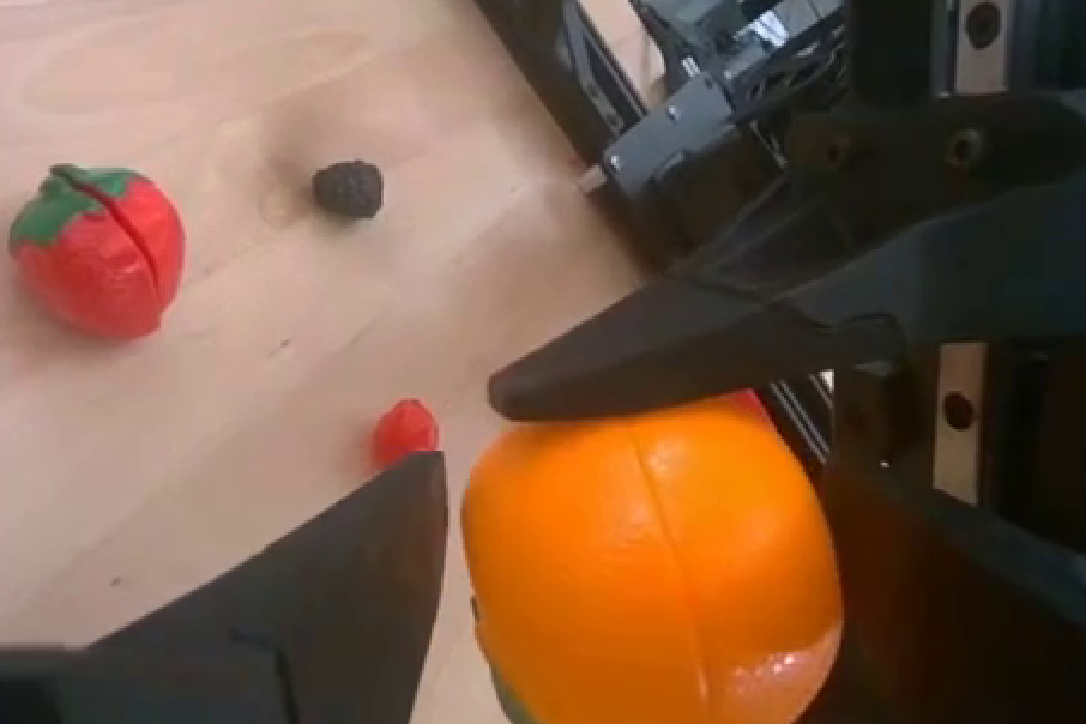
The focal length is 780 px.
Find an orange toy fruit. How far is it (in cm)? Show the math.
Pixel: (650, 552)
Edge pixels: (477, 618), (835, 566)
Span in the image = √((835 − 477)² + (618 − 566)²) = 362 px
Actual span ≈ 4.4 cm
Distance = focal length × actual span / span in the image = 780 × 4.4 / 362 = 9.5 cm
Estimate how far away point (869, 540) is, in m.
0.09
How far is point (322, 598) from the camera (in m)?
0.06
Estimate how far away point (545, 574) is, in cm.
9.1
